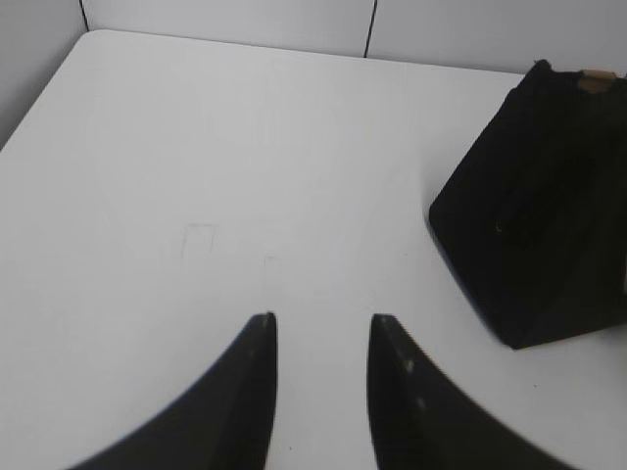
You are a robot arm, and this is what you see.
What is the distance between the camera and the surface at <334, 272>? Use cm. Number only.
44
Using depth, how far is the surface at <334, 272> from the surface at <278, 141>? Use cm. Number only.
20
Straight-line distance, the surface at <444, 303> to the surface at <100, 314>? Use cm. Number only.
29
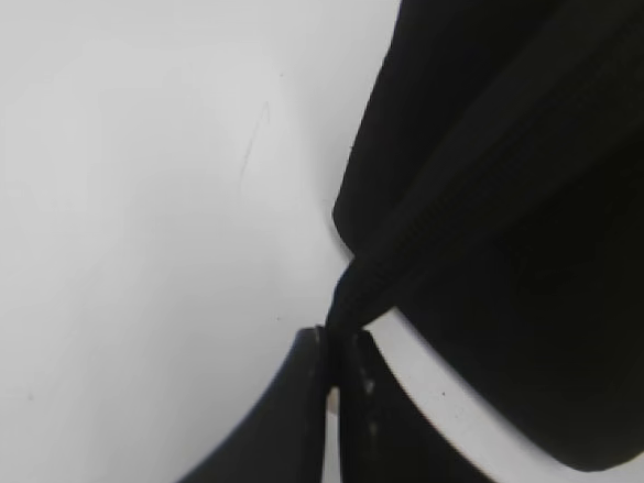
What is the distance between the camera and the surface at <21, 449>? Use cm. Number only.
26
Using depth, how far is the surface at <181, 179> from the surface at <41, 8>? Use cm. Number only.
20
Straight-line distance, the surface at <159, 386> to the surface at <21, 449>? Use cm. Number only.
7
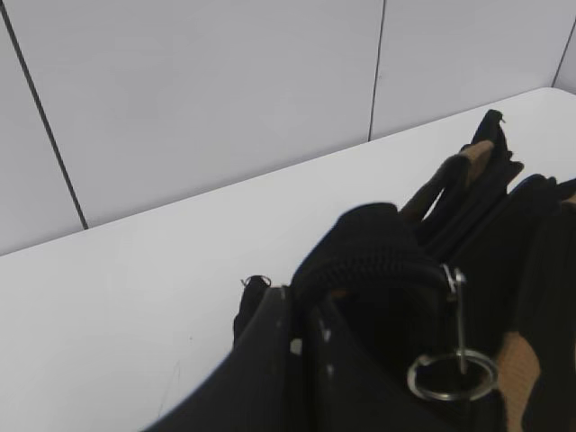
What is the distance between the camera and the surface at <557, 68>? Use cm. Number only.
79
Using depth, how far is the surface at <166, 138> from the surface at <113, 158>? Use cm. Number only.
6
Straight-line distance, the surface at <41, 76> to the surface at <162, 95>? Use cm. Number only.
11
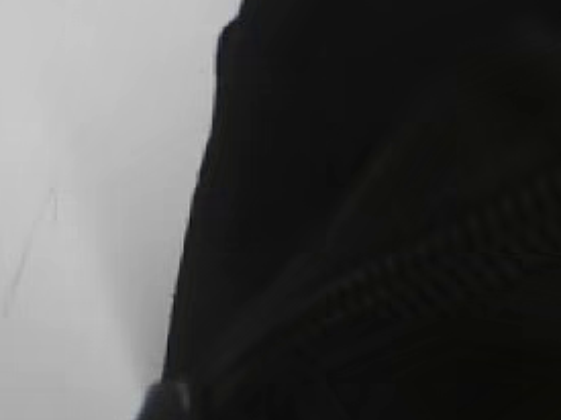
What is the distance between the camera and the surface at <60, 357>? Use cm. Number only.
32
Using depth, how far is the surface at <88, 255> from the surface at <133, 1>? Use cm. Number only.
13
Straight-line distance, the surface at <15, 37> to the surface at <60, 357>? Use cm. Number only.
15
